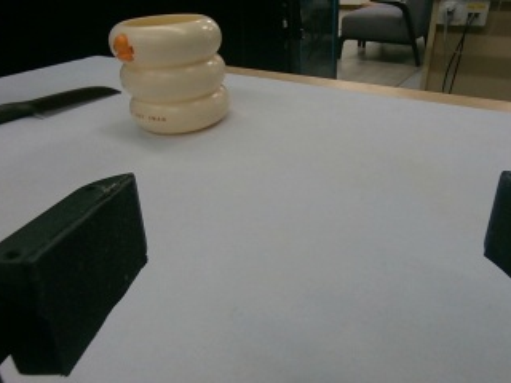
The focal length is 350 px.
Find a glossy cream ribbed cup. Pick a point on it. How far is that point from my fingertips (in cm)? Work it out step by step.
Where the fingertips would meet: at (317, 211), depth ≈ 11.2 cm
Glossy cream ribbed cup: at (170, 75), depth ≈ 31.2 cm
Ahead = object depth − fingertip depth = 31.2 − 11.2 = 20.0 cm
Right of the fingertips ≈ -11.7 cm
Down from the fingertips ≈ -11.1 cm
Total distance = √(ahead² + right² + down²) = √(20.0² + (-11.7)² + (-11.1)²) = 25.7 cm
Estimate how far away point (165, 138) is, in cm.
34.3
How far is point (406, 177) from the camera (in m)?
0.261
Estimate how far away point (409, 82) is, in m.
2.800
